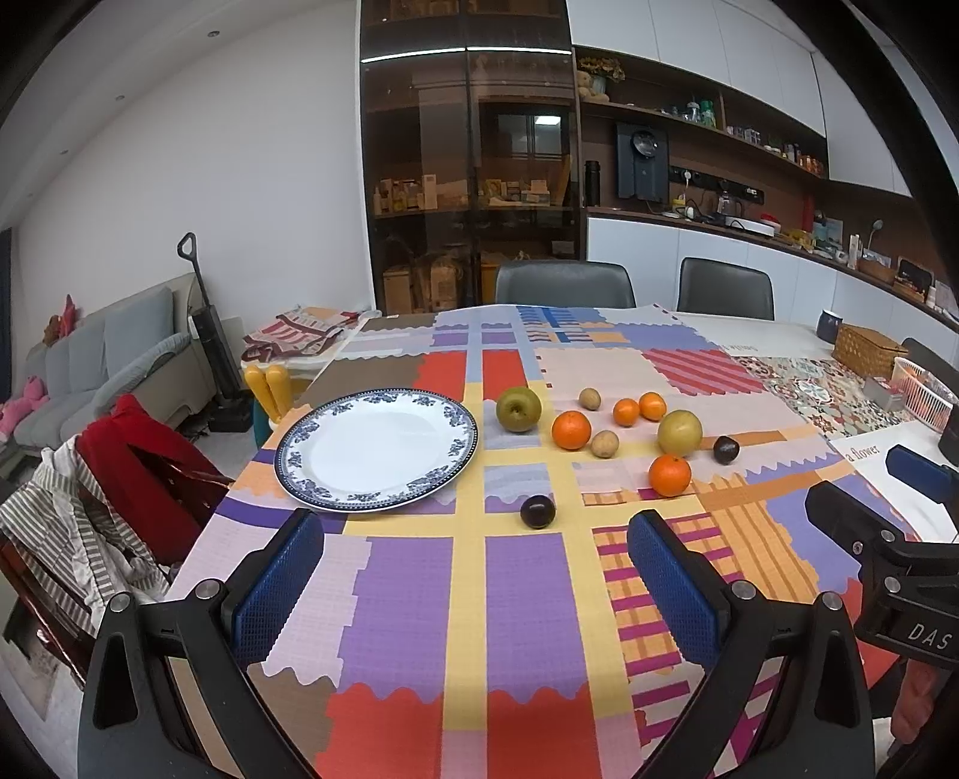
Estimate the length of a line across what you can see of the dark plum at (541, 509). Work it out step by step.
Real size: about 2.8 cm
Edges: (523, 522), (553, 502)
Size in pixels = sqrt((553 - 523)^2 + (522 - 502)^2) = 36 px
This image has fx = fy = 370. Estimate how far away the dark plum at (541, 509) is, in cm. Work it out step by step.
Depth = focal length * real size / size in pixels = 370 * 2.8 / 36 = 28.8 cm
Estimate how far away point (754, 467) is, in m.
0.32
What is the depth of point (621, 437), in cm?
38.2
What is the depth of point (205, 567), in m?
0.23
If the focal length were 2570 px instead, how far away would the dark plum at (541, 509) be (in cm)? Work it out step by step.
Depth = focal length * real size / size in pixels = 2570 * 2.8 / 36 = 199.9 cm
